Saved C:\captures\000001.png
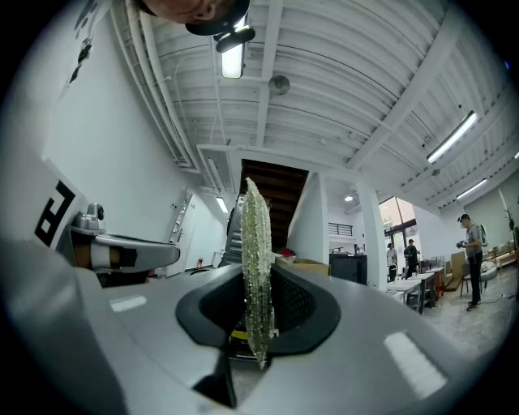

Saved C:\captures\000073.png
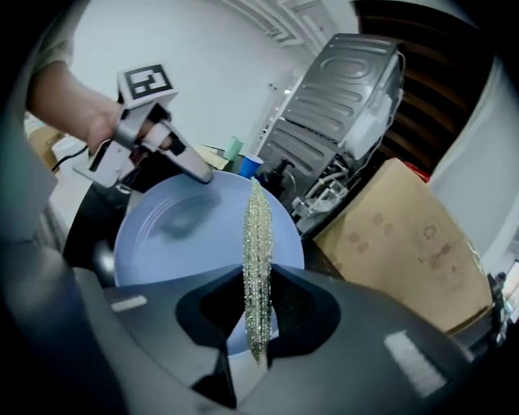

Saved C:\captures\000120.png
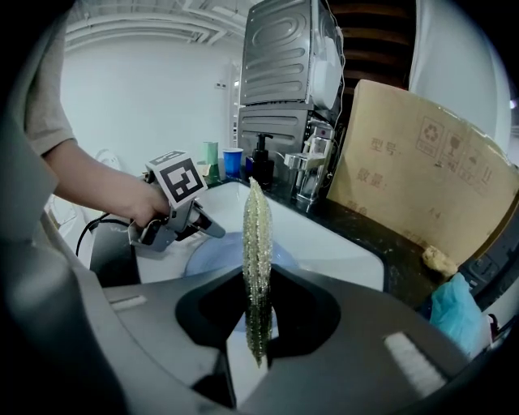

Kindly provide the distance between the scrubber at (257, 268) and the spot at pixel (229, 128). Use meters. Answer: 2.58 metres
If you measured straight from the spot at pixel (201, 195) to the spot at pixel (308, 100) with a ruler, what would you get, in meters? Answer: 0.61 metres
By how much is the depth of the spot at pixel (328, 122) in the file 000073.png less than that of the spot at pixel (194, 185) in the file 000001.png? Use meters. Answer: 2.42 metres
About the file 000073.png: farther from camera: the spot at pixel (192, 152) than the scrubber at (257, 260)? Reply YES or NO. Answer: YES
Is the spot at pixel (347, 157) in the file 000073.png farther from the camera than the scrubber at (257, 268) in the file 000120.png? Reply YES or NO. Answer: YES
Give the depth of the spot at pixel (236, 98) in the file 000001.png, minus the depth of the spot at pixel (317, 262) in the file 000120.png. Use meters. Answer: 1.02 metres
